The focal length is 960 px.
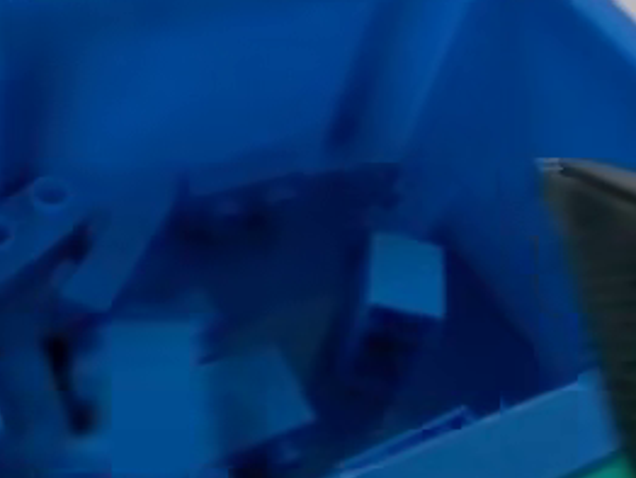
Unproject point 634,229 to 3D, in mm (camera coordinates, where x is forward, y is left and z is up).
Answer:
(90, -28, 1)

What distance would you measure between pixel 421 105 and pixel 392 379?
0.238ft

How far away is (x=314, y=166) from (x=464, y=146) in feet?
0.13

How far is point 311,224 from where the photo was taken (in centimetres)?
25.5

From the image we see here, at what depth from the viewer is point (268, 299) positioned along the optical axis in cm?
23.8

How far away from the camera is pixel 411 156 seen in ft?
0.87

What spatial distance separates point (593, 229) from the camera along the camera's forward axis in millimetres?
97

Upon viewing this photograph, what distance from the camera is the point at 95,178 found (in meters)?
0.22

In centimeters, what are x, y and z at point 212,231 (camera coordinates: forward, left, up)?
(24.5, 2.7, 0.2)

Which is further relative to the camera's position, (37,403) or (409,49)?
(409,49)

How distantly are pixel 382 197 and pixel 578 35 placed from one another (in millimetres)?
73

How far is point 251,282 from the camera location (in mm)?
240

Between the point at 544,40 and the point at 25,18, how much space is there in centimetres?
11.6

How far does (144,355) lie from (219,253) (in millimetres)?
50

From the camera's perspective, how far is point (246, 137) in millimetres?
237

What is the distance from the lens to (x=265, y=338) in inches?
9.12

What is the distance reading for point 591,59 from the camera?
21.4 cm

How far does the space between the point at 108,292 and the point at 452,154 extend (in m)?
0.10

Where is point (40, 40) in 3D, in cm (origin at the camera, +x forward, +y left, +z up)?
(18.7, 5.6, 4.0)
